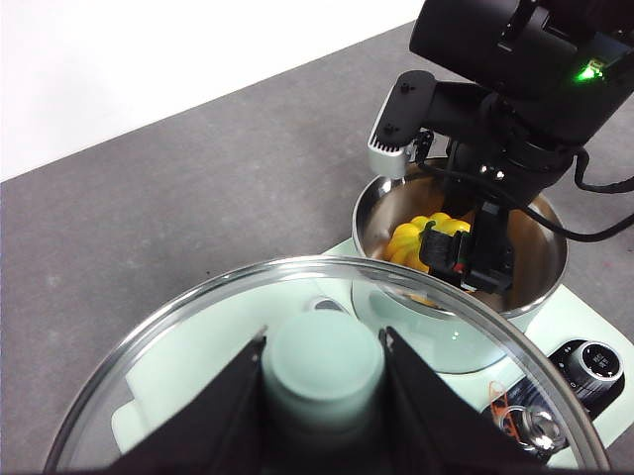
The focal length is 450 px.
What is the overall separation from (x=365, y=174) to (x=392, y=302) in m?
0.289

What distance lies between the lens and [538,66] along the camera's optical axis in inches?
8.73

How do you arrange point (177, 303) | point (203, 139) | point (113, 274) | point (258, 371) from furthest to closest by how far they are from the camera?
point (203, 139) → point (113, 274) → point (177, 303) → point (258, 371)

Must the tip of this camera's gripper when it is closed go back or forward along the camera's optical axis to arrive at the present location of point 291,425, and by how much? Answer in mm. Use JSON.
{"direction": "back", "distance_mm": 22}

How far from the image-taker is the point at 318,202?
0.548m

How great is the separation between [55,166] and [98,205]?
10.6cm

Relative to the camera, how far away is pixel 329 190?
1.839 feet

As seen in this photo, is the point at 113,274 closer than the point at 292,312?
No

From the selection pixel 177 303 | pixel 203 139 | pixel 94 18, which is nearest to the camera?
pixel 177 303

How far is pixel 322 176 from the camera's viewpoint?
57.6 cm

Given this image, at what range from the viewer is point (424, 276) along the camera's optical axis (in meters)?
0.172

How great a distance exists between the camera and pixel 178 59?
2.026 feet

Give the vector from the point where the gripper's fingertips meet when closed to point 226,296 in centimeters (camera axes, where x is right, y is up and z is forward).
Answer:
(-3.8, 0.8, 4.5)

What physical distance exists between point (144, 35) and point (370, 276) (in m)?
0.538

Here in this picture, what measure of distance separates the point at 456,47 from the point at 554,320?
0.258 m

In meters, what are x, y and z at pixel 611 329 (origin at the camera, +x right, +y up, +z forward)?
(0.238, -0.076, 0.374)

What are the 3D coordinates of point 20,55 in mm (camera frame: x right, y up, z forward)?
(-344, 206, 508)

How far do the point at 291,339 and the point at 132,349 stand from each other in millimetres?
73

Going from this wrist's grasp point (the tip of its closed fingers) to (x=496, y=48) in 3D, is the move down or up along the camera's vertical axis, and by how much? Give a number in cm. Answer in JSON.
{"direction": "up", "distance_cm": 12.2}

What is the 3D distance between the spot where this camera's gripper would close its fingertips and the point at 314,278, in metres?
0.055

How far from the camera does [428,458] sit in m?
0.070

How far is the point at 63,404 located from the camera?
0.401 meters

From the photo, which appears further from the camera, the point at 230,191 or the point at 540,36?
the point at 230,191

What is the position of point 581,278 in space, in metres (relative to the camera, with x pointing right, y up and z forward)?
(0.267, -0.042, 0.471)

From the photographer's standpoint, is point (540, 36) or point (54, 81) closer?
point (540, 36)

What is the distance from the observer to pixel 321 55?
2.468ft

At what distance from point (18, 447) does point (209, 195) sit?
315 mm
